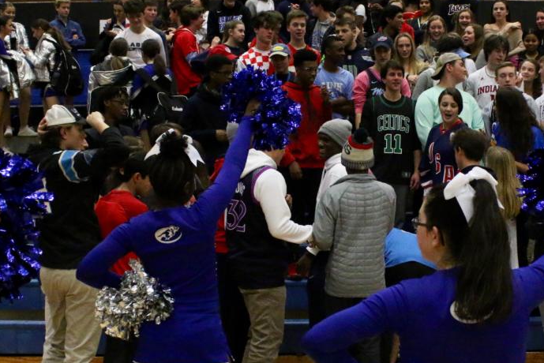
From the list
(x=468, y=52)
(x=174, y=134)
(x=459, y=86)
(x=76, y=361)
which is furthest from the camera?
(x=468, y=52)

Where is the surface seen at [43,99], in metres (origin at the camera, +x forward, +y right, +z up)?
(9.38, -2.02, 0.72)

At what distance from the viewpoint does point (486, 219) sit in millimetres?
2136

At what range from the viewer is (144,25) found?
29.3 feet

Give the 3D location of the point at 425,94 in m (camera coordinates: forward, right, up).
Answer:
(6.39, 0.98, 0.56)

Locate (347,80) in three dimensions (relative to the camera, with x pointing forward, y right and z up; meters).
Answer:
(7.34, 0.55, 0.73)

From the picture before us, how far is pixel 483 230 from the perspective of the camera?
213 cm

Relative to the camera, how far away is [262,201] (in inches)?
197

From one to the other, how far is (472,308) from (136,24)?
7.02m

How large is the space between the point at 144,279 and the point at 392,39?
4.98m

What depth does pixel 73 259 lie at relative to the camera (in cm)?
510

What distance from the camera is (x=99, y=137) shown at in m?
5.50

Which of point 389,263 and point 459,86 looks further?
point 459,86

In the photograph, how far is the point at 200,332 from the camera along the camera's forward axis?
12.0 ft

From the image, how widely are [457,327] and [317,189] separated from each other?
4.50 meters

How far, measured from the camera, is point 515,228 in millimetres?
5248

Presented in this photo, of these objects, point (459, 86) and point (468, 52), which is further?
point (468, 52)

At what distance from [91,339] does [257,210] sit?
3.47 ft

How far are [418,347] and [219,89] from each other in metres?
4.01

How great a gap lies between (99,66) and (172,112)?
1.26 metres

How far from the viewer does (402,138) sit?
6380mm

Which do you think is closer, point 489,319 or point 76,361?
point 489,319

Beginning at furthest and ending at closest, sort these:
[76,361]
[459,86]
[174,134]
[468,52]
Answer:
[468,52] > [459,86] > [76,361] > [174,134]
